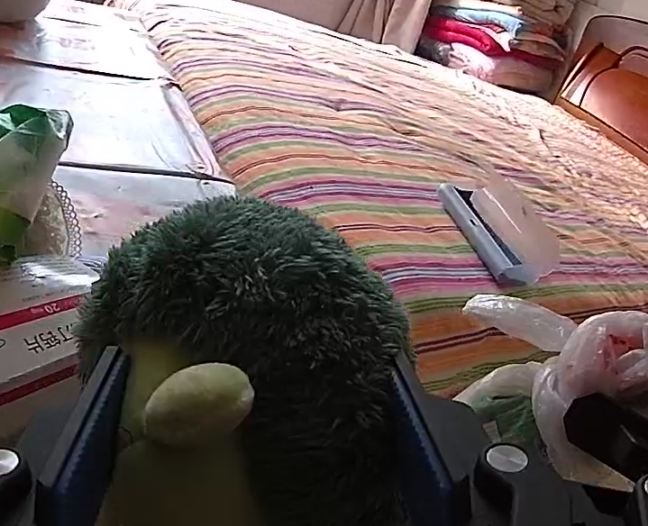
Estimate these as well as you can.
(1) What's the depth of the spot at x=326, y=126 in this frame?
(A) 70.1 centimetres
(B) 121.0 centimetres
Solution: (A) 70.1 centimetres
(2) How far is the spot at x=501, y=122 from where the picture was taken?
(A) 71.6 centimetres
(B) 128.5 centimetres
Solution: (B) 128.5 centimetres
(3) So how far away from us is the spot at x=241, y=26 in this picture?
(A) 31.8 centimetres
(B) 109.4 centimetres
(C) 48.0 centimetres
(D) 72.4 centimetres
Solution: (B) 109.4 centimetres
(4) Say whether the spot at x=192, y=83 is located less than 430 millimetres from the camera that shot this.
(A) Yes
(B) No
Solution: (B) No
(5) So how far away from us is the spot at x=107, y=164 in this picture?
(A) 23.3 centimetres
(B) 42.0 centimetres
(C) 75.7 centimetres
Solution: (B) 42.0 centimetres
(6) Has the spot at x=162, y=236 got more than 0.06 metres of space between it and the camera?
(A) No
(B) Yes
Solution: (B) Yes
